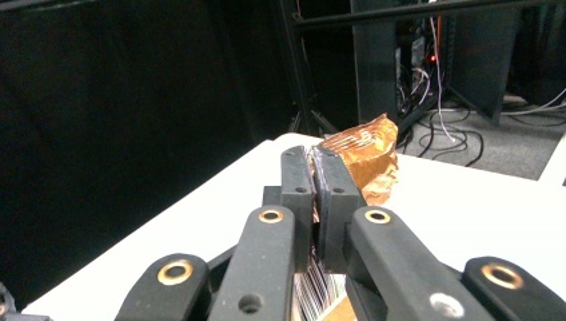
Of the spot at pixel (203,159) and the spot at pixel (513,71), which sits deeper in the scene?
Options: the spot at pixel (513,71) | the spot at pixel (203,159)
the spot at pixel (513,71)
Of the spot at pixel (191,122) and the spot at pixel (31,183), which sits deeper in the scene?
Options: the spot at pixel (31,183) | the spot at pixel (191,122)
the spot at pixel (191,122)
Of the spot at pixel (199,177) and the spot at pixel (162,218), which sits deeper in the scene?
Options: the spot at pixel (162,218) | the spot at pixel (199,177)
the spot at pixel (199,177)
